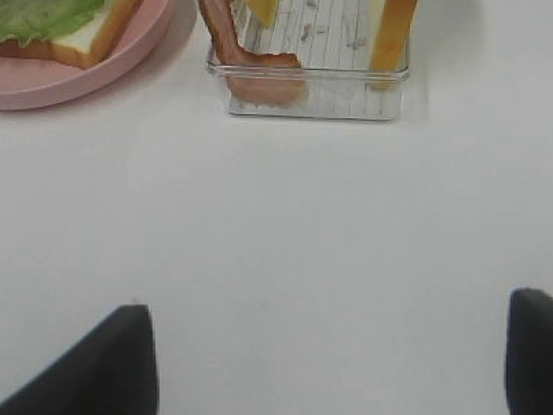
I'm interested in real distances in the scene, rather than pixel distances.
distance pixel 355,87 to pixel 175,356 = 20 cm.
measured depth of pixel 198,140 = 47 cm.
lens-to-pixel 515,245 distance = 40 cm.
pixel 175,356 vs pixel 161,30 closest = Pixel 175,356.
